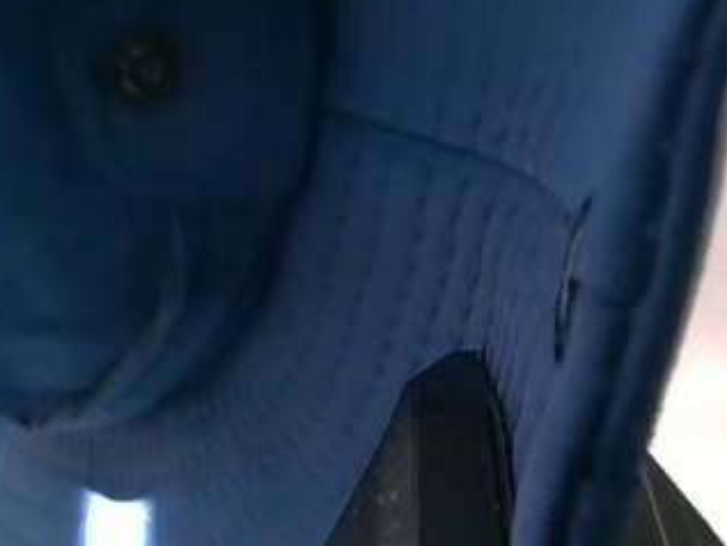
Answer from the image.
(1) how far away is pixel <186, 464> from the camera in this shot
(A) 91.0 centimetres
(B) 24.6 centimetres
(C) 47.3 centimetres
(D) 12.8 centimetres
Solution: D
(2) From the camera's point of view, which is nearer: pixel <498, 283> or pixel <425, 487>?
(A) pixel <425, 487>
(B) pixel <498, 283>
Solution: A
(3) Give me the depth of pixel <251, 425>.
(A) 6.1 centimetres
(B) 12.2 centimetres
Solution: B
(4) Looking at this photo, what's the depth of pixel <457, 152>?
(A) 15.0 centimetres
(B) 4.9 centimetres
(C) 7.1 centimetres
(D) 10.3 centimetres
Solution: D
